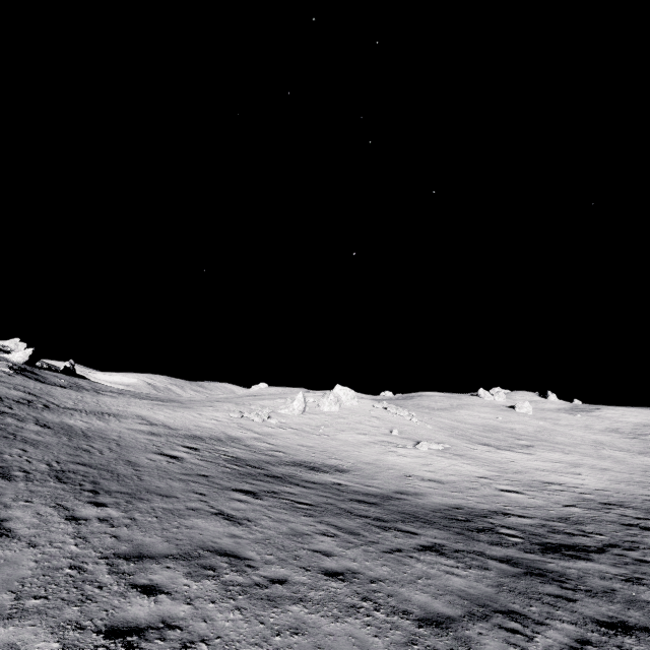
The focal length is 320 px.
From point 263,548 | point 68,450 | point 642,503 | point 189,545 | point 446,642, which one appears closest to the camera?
point 446,642

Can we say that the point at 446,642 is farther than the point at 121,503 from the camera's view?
No

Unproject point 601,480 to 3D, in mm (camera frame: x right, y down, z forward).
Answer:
(22127, 12464, 25984)

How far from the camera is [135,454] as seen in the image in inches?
566

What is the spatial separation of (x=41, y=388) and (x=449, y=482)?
32151 millimetres

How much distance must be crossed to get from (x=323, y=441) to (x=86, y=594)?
23.7 metres

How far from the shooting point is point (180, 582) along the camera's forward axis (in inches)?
226

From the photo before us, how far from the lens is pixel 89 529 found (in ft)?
22.9

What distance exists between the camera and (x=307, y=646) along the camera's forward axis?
4.77 metres

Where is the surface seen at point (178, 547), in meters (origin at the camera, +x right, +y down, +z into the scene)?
(-3.12, 4.75, 6.92)

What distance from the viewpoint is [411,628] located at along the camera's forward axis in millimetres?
5676

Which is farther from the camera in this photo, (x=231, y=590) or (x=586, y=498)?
(x=586, y=498)

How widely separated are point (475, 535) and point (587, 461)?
3175 cm

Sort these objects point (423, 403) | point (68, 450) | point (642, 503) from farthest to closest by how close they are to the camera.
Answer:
1. point (423, 403)
2. point (642, 503)
3. point (68, 450)

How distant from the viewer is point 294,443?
25.7m

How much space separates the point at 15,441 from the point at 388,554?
13842 mm

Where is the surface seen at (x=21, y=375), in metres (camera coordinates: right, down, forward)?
(-27.81, 4.61, 29.81)

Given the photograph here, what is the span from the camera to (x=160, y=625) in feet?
15.2

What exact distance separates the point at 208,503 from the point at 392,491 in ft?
34.8

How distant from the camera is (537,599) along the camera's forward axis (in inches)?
296

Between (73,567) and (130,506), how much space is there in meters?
3.22

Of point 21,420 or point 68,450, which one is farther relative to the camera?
point 21,420

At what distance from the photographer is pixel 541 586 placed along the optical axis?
8281 mm
